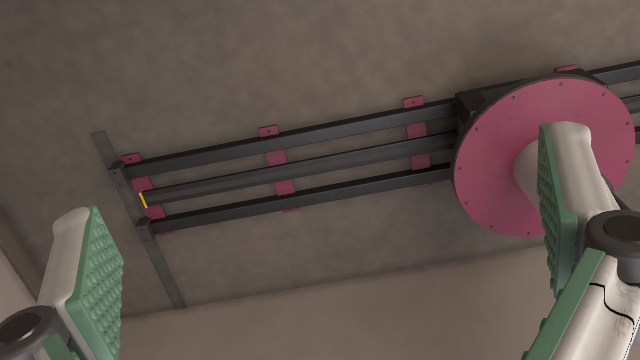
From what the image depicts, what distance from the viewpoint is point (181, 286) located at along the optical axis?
1812 mm

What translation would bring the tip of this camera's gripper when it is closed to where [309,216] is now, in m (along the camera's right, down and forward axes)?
(-0.035, 0.119, 1.512)

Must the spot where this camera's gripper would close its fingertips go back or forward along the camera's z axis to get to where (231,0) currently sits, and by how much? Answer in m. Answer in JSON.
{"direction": "forward", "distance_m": 1.160}

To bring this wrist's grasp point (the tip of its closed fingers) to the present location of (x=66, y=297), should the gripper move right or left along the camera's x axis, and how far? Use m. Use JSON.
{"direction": "left", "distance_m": 0.060}

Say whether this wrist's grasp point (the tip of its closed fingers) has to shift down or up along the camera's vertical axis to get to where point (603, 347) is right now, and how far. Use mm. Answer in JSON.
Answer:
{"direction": "down", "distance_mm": 24}

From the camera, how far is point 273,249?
5.697ft

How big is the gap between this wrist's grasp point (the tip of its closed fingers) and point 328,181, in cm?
144.6

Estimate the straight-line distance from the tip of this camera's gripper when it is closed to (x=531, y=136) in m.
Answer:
1.226

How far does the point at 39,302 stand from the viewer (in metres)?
0.118

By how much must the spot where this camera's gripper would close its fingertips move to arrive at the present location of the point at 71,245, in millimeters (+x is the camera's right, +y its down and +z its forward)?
(-68, 13, -22)

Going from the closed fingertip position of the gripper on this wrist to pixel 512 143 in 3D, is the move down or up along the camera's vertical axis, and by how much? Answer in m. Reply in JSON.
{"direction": "up", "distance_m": 0.099}

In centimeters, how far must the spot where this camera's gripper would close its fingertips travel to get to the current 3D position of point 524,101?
117.7

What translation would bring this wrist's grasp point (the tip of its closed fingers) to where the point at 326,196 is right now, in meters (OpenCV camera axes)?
(0.022, 0.048, 1.427)

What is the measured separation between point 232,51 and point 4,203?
0.939 meters

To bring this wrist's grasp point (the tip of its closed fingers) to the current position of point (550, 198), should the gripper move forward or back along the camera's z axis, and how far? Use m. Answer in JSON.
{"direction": "back", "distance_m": 0.034}

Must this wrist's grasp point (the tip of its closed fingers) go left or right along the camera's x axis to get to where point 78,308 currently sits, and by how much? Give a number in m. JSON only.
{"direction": "left", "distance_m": 0.056}

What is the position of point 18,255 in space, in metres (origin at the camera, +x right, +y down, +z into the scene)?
(-1.024, 0.256, 1.660)

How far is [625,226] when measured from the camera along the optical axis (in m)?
0.100

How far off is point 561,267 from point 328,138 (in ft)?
4.520

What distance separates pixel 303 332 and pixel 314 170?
0.546 meters
